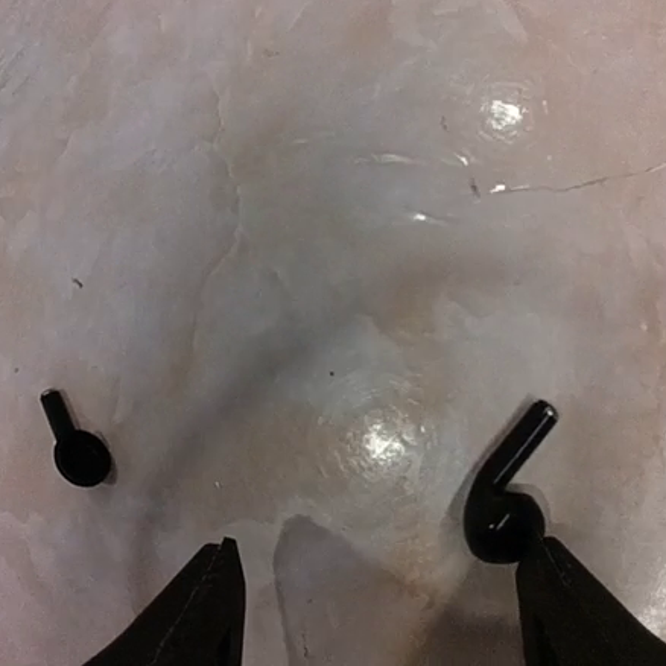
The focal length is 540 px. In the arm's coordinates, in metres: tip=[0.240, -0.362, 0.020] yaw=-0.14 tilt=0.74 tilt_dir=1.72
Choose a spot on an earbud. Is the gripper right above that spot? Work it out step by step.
Earbud: pixel (504, 520)
Where the gripper would land: (393, 554)
Error right in the image ~ 0.023 m
Error up in the image ~ 0.007 m
Image right, in the arm's axes = (cos(yaw), sin(yaw)) = (cos(-0.14), sin(-0.14)) = (0.990, -0.140)
Image up, in the arm's axes = (-sin(yaw), cos(yaw)) = (0.140, 0.990)
Move = error right * image right + error up * image up = 0.023 * (0.990, -0.140) + 0.007 * (0.140, 0.990) = (0.024, 0.004) m
Goal = tip + move = (0.240, -0.362) + (0.024, 0.004) = (0.264, -0.358) m
Length of the move = sqrt(0.024**2 + 0.004**2) = 0.024 m
Lined up (within 0.02 m)? 0.024 >= 0.02, so no
